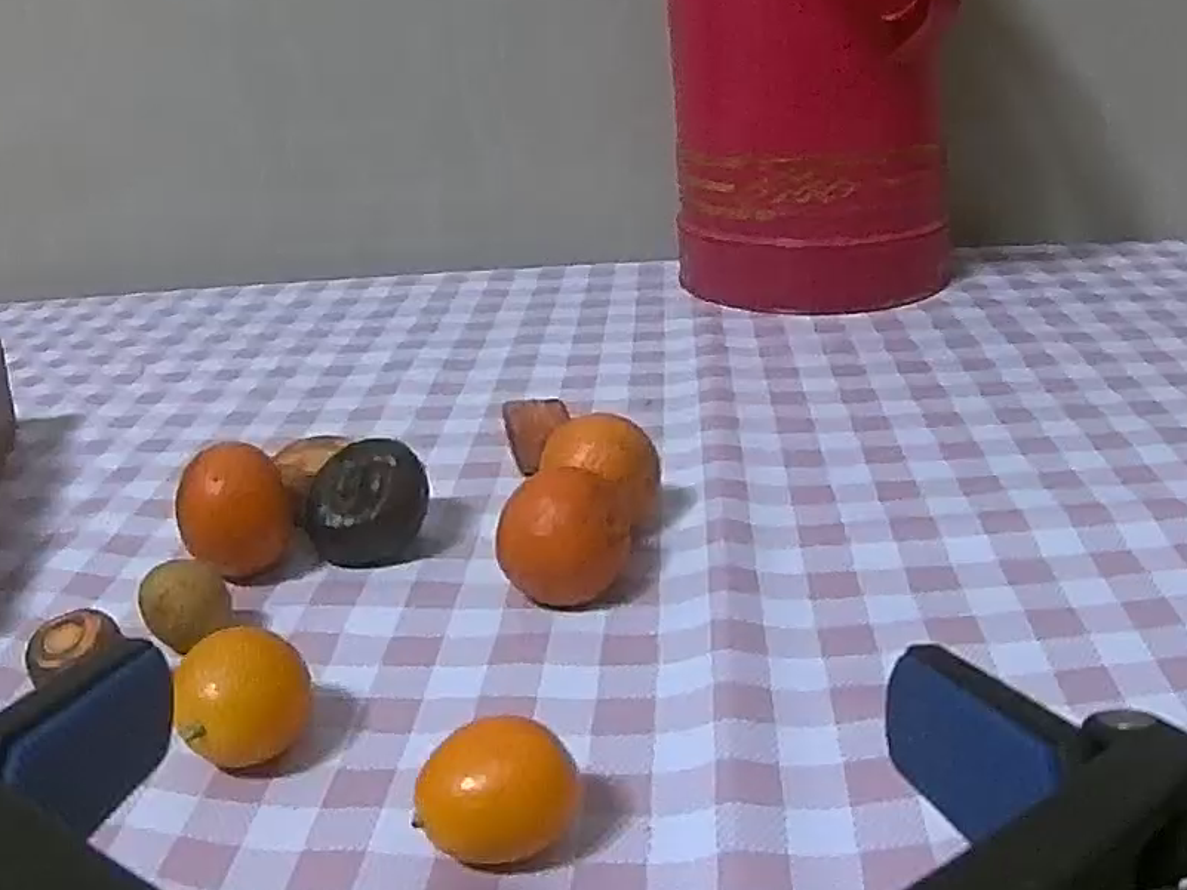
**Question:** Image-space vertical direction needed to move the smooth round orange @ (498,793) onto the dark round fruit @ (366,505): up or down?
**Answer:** up

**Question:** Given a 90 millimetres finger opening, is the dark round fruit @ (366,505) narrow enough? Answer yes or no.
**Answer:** Yes.

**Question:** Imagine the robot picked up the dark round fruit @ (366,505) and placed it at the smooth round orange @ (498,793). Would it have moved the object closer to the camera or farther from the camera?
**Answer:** closer

